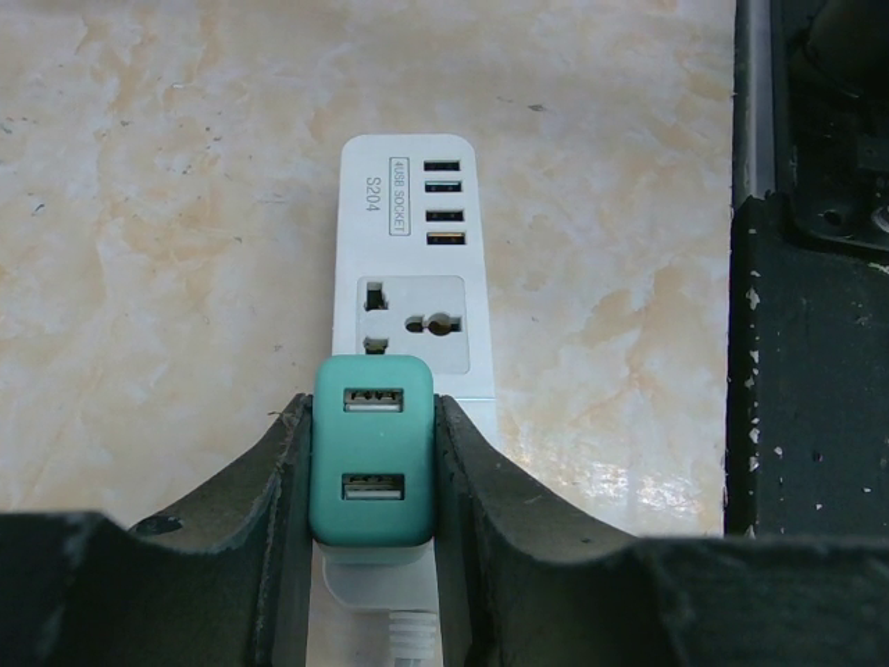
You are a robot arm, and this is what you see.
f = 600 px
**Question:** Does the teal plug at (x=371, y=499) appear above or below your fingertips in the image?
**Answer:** Below

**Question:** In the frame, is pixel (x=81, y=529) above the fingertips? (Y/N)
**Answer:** N

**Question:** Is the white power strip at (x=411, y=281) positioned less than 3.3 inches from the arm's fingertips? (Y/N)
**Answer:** Y

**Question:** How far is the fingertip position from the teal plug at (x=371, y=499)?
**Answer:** Roughly 3.5 centimetres

